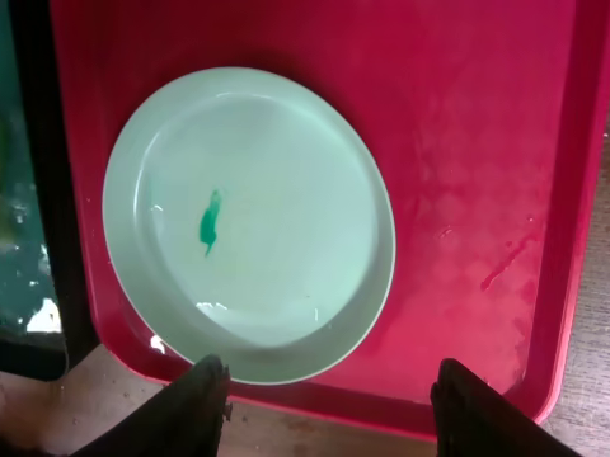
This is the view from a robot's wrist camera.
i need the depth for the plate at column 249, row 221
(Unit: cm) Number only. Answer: 25.9
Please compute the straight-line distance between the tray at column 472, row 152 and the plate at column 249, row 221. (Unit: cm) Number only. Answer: 13.5
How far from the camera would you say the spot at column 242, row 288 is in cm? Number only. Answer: 27.2
